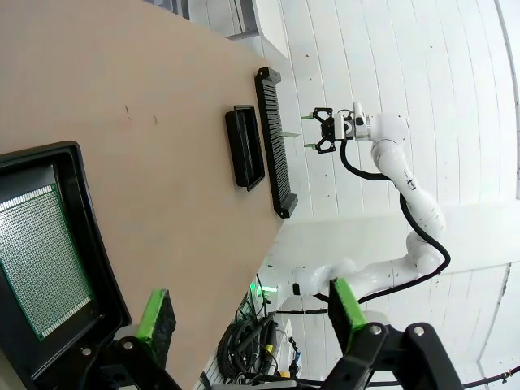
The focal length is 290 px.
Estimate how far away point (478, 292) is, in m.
1.94
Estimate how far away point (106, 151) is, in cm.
29.0
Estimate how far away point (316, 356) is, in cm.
251.6
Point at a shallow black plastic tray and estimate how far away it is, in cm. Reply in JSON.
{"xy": [236, 122], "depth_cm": 59.5}
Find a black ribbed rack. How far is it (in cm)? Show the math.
Position in the image: (268, 77)
Endpoints: (266, 68), (286, 217)
Span in the image = √((286 - 266)² + (217 - 68)²) = 150 px
Actual span ≈ 47.4 cm
Distance = focal length · actual span / span in the image = 290 · 47.4 / 150 = 91.6 cm
